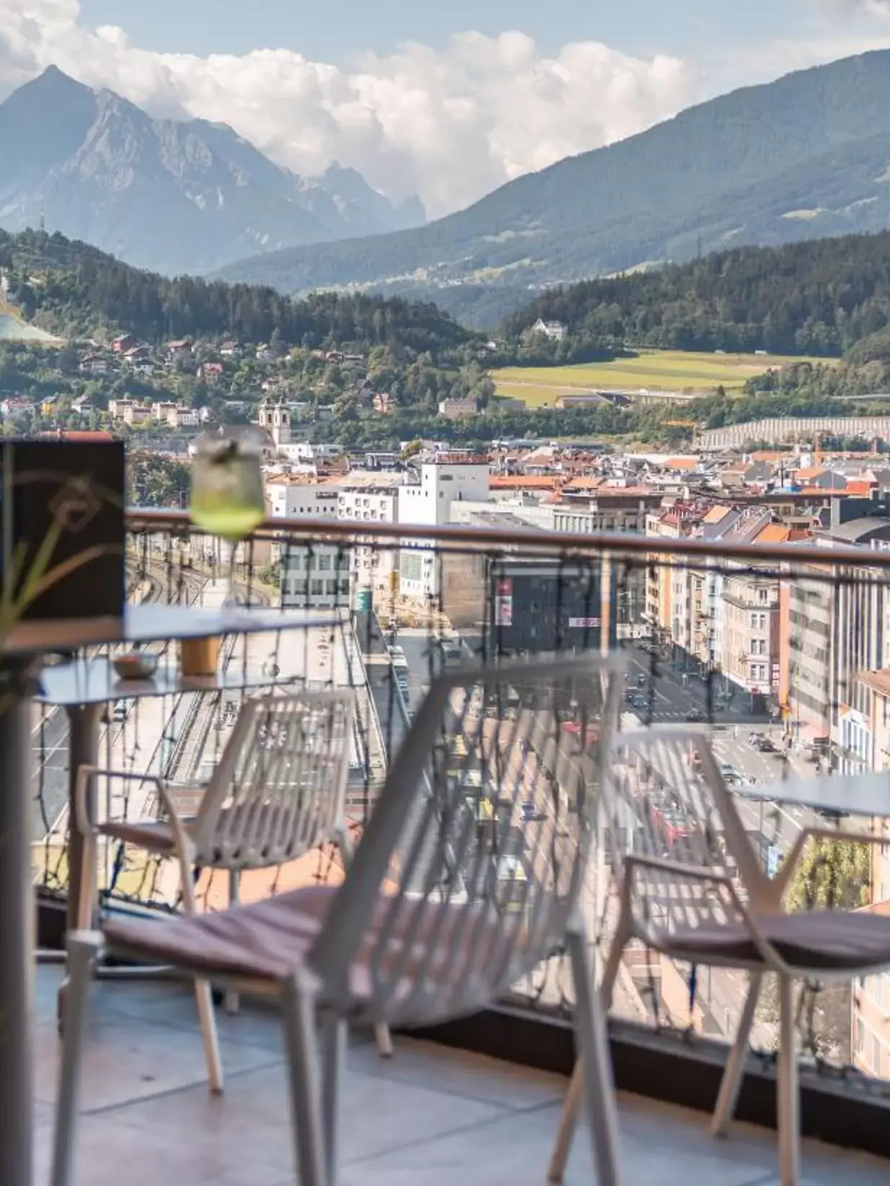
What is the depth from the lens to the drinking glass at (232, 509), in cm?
335.5
